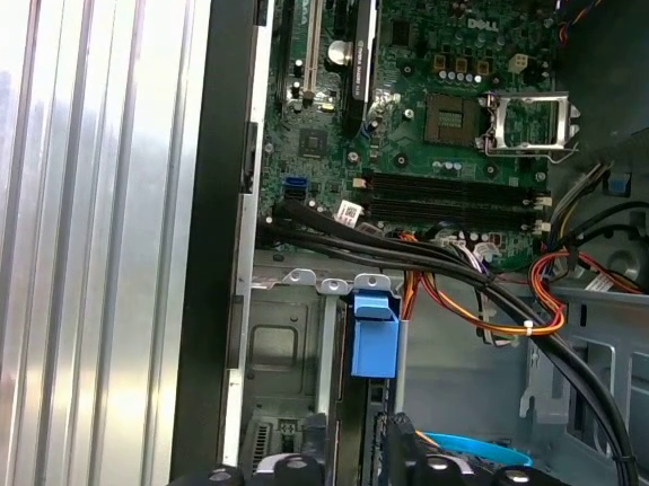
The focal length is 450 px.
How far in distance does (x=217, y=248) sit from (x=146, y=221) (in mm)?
196

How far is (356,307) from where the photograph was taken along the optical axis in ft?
0.676

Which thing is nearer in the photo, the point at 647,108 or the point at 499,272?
the point at 647,108

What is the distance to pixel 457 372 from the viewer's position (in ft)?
1.224

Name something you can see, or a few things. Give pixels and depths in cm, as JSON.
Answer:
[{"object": "blue plastic carrier", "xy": [376, 336], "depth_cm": 21.0}]

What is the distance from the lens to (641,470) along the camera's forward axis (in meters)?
0.248

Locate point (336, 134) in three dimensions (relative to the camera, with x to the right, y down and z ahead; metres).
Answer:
(0.010, -0.086, 0.356)

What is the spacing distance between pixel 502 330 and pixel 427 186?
132mm

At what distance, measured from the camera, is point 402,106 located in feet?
1.187

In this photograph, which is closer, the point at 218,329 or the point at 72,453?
the point at 218,329

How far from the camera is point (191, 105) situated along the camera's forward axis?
1.200 feet

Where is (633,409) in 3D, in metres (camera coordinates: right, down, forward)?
(0.184, 0.099, 0.256)

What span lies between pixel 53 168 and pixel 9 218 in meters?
0.051

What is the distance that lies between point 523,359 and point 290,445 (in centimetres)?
21.0

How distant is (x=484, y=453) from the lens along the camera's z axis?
245 millimetres

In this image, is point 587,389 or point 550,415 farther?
point 550,415

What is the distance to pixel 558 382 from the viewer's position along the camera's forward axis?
1.039 ft

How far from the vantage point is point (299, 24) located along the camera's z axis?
1.155 ft
